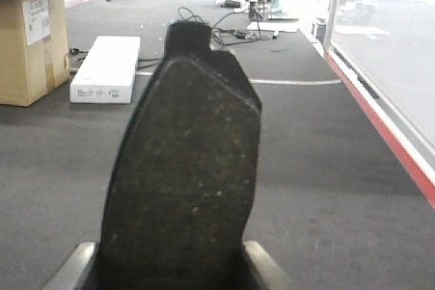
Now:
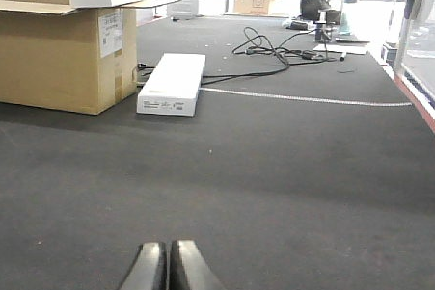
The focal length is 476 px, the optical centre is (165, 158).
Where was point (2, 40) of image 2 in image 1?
out of view
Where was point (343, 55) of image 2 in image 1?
[276, 33]
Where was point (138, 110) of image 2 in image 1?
[72, 99]
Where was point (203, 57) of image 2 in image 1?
[137, 39]
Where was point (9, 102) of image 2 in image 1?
out of view
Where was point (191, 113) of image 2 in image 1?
[128, 100]
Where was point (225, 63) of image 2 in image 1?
[160, 44]
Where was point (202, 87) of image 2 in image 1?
[138, 71]
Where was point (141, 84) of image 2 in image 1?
[74, 70]
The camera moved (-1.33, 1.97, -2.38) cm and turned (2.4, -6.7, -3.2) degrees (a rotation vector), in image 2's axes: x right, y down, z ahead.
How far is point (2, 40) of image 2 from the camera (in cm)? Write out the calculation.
Match in image 1: out of view, so can't triangulate
Estimated depth: about 113.6 cm
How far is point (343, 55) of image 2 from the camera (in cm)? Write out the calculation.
Match in image 1: (276, 33)
Lens distortion: small
Corrected for the turn = (276, 33) rotated by (-2.4, 6.7, 3.2) degrees = (342, 58)
Disparity in y = 58 - 55 = 3 px, too small to triangulate
Estimated depth: about 193.9 cm
